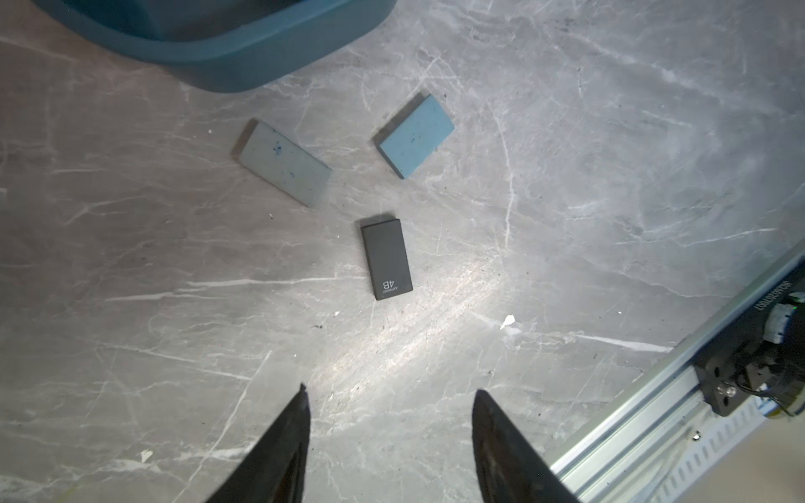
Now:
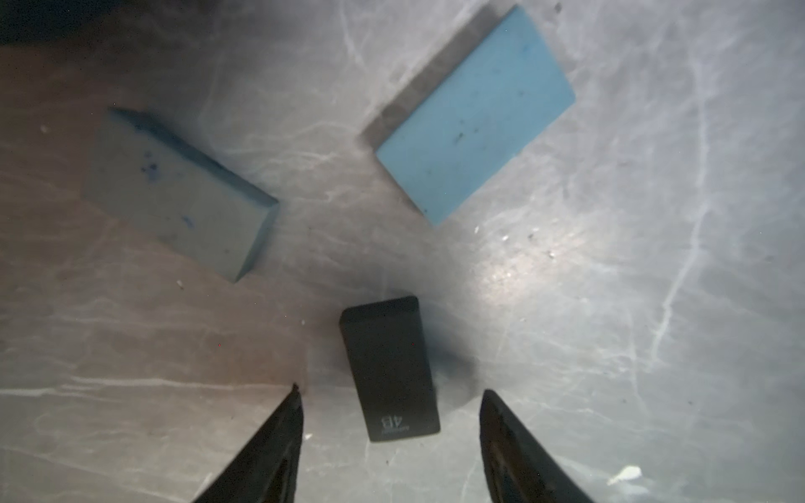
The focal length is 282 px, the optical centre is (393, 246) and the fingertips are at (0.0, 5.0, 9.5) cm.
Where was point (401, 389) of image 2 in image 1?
[394, 266]
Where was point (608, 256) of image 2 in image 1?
[479, 197]
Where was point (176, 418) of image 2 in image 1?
[253, 308]
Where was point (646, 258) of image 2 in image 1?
[494, 198]
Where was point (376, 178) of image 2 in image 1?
[376, 160]
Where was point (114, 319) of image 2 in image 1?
[226, 239]
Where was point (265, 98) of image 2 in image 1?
[327, 122]
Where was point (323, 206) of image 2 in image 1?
[351, 173]
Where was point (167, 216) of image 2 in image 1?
[282, 171]
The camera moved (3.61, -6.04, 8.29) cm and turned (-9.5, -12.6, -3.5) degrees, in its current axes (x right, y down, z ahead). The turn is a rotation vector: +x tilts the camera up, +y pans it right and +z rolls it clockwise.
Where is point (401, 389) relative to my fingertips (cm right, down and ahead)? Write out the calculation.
Same point in image 1: (394, 266)
Lens distortion: small
Without the rotation = (394, 266) rotated by (9.5, 12.6, 3.5) degrees = (457, 221)
Parallax in y = 221 - 389 = -168 px
Pixels from centre = 221 - 246 = -25 px
Depth = (focal length * move down - pixels from centre * move ahead) / parallax = (282 * (-6.04) - (-25) * 8.29) / (-168) = (-1703.28 - (-207.25)) / (-168) = -1496.03 / (-168) = 8.9 cm
Right of the camera: about 0.3 cm
Down from the camera: about 4.2 cm
From the fingertips = (right, down, depth) - fingertips = (0.3, 4.2, 8.9) - (0.0, 5.0, 9.5) = (0.3, -0.8, -0.6) cm
Would the fingertips close on that exact spot? maybe
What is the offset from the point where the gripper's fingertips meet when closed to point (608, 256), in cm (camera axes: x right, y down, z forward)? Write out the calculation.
Same point in image 1: (479, 197)
Lens distortion: small
Without the rotation = (479, 197) rotated by (9.5, 12.6, 3.5) degrees = (564, 147)
Parallax in y = 147 - 256 = -109 px
Pixels from centre = 147 - 246 = -99 px
Depth = (focal length * move down - pixels from centre * move ahead) / parallax = (282 * (-6.04) - (-99) * 8.29) / (-109) = (-1703.28 - (-820.71)) / (-109) = -882.57 / (-109) = 8.1 cm
Right of the camera = (x - centre x) * depth / focal length = (608 - 393) * 8.1 / 282 = 6.2 cm
Down from the camera = (y - centre y) * depth / focal length = (256 - 246) * 8.1 / 282 = 0.3 cm
From the fingertips = (right, down, depth) - fingertips = (6.2, 0.3, 8.1) - (0.0, 5.0, 9.5) = (6.2, -4.7, -1.4) cm
Would the fingertips close on that exact spot? no
